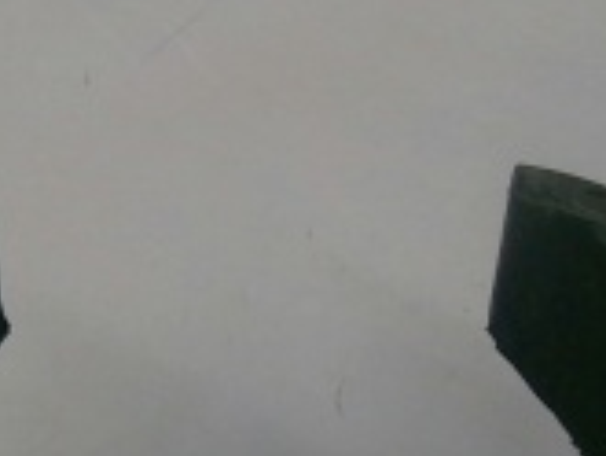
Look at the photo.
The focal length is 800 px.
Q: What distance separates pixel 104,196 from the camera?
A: 7.5 inches
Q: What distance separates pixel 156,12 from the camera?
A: 9.8 inches
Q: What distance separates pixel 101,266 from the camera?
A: 6.9 inches
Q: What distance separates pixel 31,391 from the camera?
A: 6.0 inches
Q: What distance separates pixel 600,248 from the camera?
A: 3.5 inches
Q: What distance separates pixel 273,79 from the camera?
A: 8.8 inches
